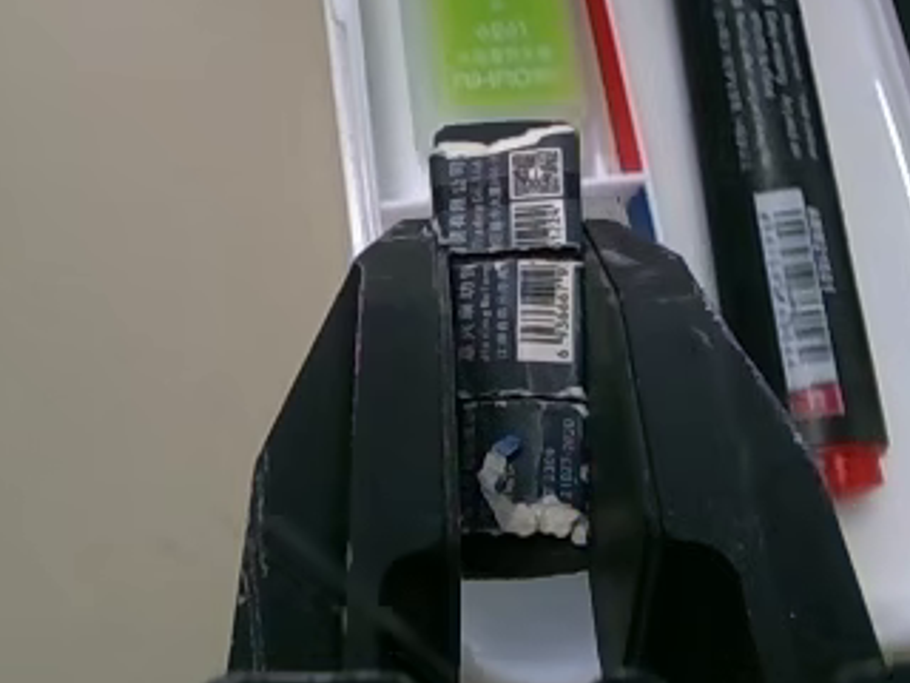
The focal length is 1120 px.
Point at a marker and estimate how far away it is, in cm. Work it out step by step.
Position in the image: (789, 297)
Edge pixels: (692, 115), (814, 89)
Apparent span = √((814 − 692)² + (115 − 89)²) = 125 px
Actual span ≈ 1.6 cm
Distance from the camera = focal length × actual span / apparent span = 1120 × 1.6 / 125 = 14.3 cm
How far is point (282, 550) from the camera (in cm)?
7.7
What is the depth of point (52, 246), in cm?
15.5
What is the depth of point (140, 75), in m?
0.165
